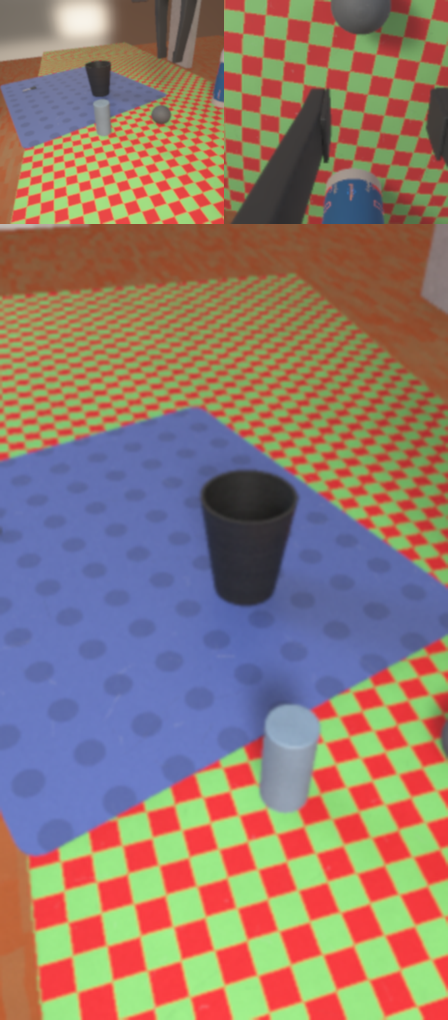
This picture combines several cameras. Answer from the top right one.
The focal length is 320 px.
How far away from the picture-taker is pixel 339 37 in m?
0.251

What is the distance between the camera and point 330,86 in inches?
10.79

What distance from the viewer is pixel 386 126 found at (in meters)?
0.292

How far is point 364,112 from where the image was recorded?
0.285 m

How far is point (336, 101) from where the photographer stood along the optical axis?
281 mm
